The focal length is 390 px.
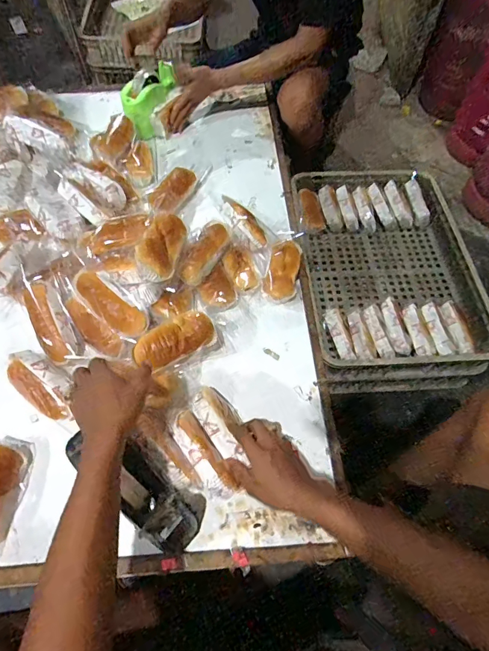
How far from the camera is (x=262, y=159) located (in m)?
1.00

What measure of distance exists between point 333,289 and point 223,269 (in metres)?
0.39

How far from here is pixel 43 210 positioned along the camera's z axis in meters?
0.74

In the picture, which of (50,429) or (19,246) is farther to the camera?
(19,246)

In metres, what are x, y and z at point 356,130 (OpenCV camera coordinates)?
(0.416, -0.724, 1.445)

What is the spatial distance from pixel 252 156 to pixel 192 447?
29.85 inches

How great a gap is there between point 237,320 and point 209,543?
375 mm

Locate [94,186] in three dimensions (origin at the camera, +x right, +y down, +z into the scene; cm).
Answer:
(-30.9, -28.6, 80.3)

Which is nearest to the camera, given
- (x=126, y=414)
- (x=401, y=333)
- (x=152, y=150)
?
(x=126, y=414)

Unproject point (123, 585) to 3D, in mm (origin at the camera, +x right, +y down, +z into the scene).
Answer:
(-167, 358, 537)

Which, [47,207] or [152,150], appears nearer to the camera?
[47,207]

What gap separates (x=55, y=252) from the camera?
0.81 meters

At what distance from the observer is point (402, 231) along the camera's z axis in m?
1.11

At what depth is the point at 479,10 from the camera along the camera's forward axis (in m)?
1.24

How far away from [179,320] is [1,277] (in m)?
0.32

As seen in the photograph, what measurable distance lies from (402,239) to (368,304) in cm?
25.7

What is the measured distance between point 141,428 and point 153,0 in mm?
1797

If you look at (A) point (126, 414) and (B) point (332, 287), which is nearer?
(A) point (126, 414)

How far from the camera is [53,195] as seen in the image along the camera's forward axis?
772 millimetres

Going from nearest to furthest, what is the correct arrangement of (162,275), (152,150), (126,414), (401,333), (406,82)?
(126,414) → (162,275) → (401,333) → (152,150) → (406,82)

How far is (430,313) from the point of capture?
0.90m

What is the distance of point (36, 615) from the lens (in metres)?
0.32

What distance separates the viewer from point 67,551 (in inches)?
13.86
